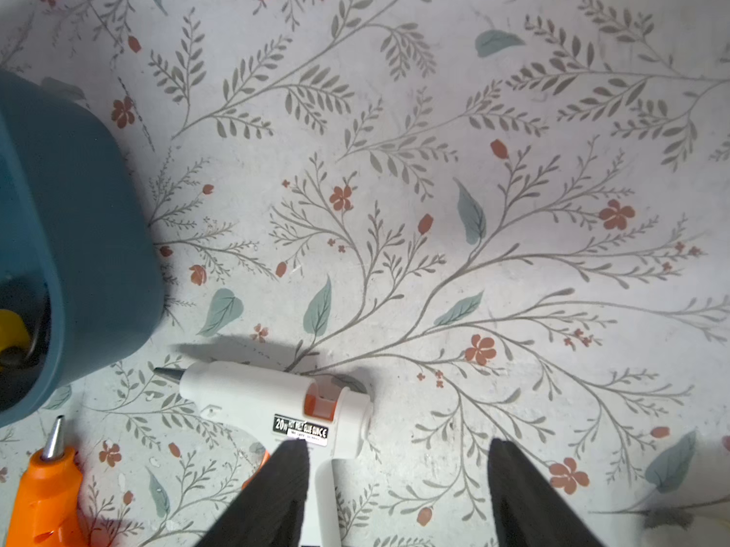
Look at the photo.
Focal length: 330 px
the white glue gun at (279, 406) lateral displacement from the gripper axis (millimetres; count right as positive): -62
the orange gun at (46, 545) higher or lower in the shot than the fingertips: lower
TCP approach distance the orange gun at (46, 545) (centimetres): 4.6
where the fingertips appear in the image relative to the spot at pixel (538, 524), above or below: above
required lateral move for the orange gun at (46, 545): left
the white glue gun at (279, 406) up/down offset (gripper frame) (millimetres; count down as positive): 44
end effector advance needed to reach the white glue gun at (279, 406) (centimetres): 6.0
